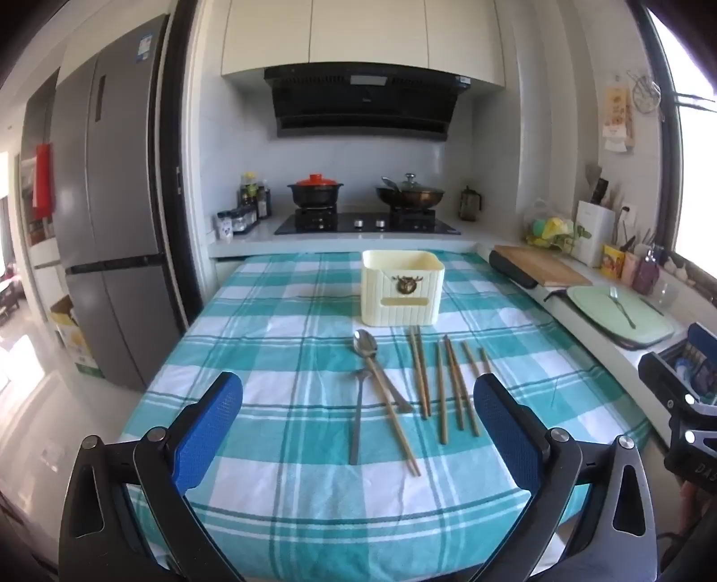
(1) Quick one: depth of the spot at pixel <416, 143>, in cm? No need to be exact.
Solution: About 133 cm.
(2) For this image, determine the depth of the spot at pixel <310, 297>. Use cm. No need to be exact.
Solution: About 68 cm.
(3) Is the spot at pixel <262, 201> farther from the camera than the spot at pixel <401, 284>? Write 1 for yes and 0 for no.
Solution: 1
(4) If you stretched a string from the spot at pixel <401, 284> straight to the spot at pixel <364, 232>, how long would it be, in cm? No need to be exact.
Solution: They're about 58 cm apart.
(5) Which is further off, the spot at pixel <364, 232> or the spot at pixel <354, 503>?
Solution: The spot at pixel <364, 232> is more distant.
(6) 40 cm: is the spot at pixel <270, 480> farther than that from the camera? Write 1 for yes and 0 for no.
Solution: 0
